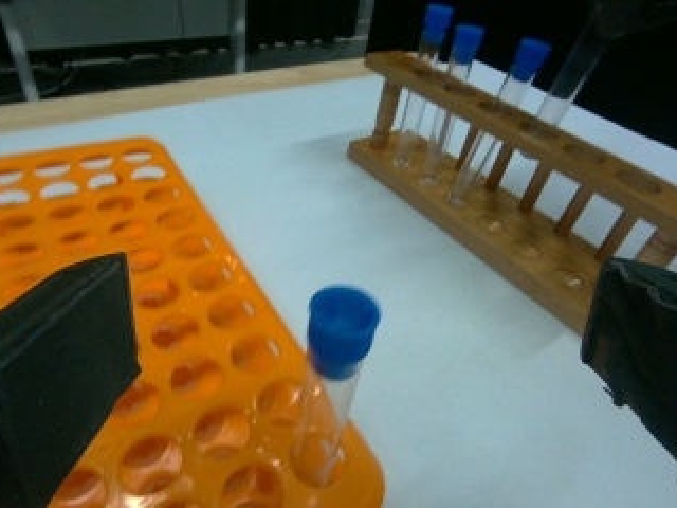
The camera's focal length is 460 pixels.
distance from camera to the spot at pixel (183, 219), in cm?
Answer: 22.5cm.
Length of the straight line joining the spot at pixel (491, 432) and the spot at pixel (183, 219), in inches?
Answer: 7.0in.
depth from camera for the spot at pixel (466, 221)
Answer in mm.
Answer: 318mm.
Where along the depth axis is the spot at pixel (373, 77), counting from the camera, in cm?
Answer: 54.5cm.
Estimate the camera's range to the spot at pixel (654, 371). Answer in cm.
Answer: 7.2cm.
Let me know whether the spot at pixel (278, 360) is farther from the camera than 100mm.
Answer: Yes.
